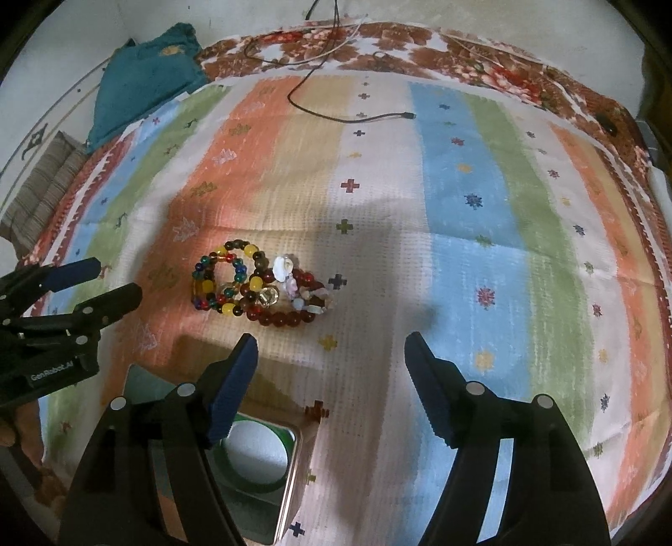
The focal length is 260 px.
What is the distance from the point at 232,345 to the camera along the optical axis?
211 mm

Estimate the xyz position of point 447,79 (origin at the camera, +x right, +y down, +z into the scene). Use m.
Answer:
(0.249, -0.433, 0.409)

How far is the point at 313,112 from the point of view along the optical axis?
34.9 centimetres

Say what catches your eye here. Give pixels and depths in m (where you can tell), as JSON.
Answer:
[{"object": "multicoloured strand", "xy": [223, 286]}, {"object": "dark red strand", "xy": [286, 315]}, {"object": "open metal tin", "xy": [294, 462], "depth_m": 0.113}, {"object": "green bangle", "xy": [273, 483]}]

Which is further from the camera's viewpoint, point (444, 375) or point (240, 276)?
point (240, 276)

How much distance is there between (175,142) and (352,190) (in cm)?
35.5

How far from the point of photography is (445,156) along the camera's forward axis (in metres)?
0.29

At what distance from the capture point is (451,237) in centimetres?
23.4

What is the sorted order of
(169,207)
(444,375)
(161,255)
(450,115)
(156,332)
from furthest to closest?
(450,115) → (169,207) → (161,255) → (156,332) → (444,375)

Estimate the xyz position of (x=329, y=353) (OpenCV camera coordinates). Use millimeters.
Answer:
(-5, 64, 204)

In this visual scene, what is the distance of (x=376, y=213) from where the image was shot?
0.25 metres

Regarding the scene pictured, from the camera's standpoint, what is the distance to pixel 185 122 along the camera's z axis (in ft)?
1.27

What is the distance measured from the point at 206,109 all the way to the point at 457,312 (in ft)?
1.81

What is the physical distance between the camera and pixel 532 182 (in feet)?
0.89

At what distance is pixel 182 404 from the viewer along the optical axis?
0.07m

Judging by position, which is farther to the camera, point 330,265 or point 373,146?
point 373,146

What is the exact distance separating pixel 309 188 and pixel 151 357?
248 millimetres

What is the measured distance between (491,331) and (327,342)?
14.6 cm
